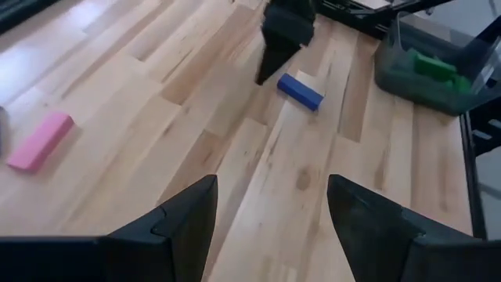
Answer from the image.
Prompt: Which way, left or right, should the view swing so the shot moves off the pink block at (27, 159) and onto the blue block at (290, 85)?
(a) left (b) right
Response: b

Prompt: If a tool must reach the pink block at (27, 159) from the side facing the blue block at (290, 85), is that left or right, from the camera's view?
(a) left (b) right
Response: b

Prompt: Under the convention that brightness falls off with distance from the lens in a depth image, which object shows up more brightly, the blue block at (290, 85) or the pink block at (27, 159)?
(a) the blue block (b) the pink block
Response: b

